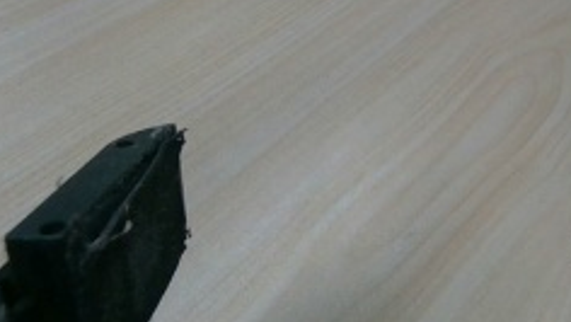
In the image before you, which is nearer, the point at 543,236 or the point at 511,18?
the point at 543,236

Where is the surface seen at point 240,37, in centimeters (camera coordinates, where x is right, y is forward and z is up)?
(-1.6, 19.5, 4.6)

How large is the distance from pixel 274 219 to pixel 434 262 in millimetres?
46

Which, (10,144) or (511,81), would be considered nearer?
(10,144)

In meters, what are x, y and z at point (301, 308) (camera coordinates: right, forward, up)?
(0.004, 0.137, -0.037)

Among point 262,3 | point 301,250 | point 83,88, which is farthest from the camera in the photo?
point 262,3

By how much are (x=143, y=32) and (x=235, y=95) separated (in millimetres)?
46

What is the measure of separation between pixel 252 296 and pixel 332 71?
0.086 m

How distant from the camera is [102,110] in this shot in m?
0.173

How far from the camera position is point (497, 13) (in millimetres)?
212

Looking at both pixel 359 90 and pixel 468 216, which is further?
pixel 359 90

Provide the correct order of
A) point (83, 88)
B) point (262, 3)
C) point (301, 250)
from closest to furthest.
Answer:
1. point (301, 250)
2. point (83, 88)
3. point (262, 3)

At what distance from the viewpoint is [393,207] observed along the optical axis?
0.155 meters

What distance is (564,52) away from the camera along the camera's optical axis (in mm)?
199

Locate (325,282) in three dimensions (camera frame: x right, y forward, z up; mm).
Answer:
(11, 141, -32)

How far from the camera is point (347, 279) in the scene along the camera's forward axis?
142 mm

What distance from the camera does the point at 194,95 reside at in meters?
0.178

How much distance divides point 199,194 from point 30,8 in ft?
0.345

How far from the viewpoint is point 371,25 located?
0.203 metres

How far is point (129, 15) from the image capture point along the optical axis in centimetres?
20.0

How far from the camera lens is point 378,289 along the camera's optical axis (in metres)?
0.140

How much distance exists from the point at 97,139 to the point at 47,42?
5.0 cm
